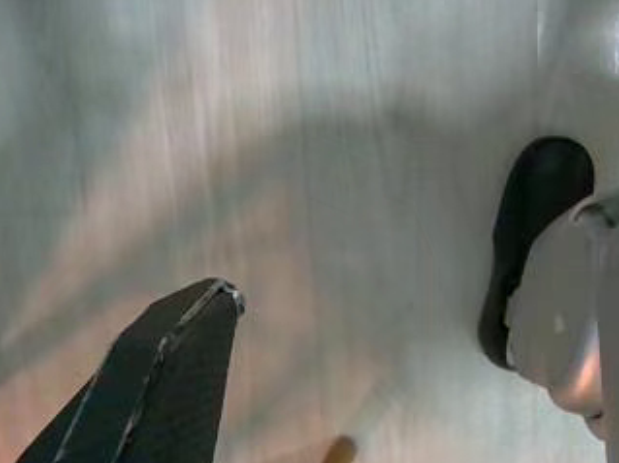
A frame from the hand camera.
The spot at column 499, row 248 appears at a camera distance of 63.3 cm.
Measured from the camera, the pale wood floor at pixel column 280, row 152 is 64.6 cm away.
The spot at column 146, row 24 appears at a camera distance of 64.0 cm.
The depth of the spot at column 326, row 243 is 65.7 cm.
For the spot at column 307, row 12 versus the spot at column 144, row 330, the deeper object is the spot at column 307, row 12.
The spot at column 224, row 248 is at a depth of 67.1 cm.
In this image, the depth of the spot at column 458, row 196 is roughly 63.3 cm.
